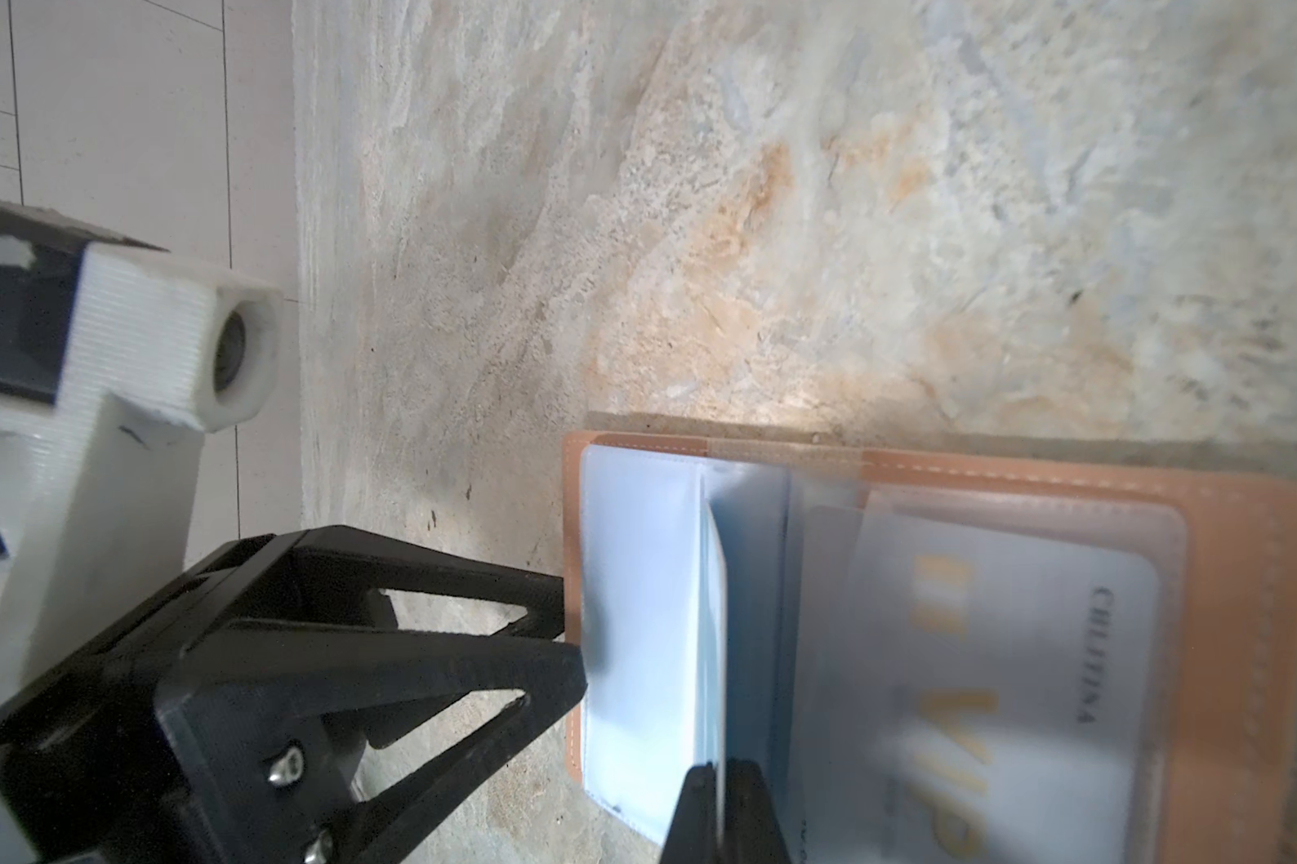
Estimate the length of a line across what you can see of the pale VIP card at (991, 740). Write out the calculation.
Actual size ≈ 5.2 cm
Edges: (812, 717), (1137, 760)
Apparent size = √((1137 - 812)² + (760 - 717)²) = 328 px
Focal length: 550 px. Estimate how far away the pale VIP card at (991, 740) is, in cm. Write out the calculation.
Distance = focal length · actual size / apparent size = 550 · 5.2 / 328 = 8.7 cm
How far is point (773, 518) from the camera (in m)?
0.115
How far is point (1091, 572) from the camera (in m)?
0.078
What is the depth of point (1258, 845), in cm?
6.8
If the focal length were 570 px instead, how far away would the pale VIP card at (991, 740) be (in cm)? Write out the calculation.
Distance = focal length · actual size / apparent size = 570 · 5.2 / 328 = 9.0 cm
